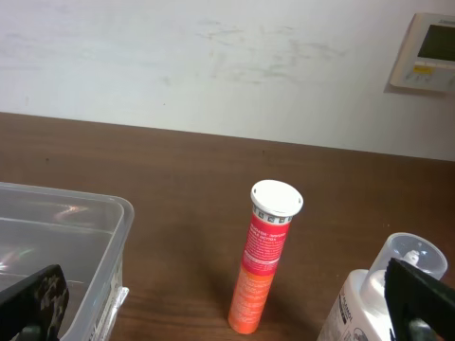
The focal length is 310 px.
With respect to the gripper tips, the lateral displacement of the orange Redoxon tube is 4.1 cm to the right.
For a straight-on approach to the white bottle, shift the end effector 8.8 cm to the right and 9.1 cm down.
In the gripper's forward direction, the gap from the tips to the orange Redoxon tube measures 10.7 cm.
From where the picture was taken, the white bottle is about 18.6 cm away.
